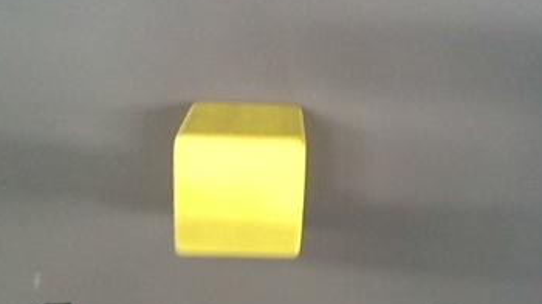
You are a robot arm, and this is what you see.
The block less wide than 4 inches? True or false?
True
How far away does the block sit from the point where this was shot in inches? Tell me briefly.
The block is at a depth of 9.0 inches.
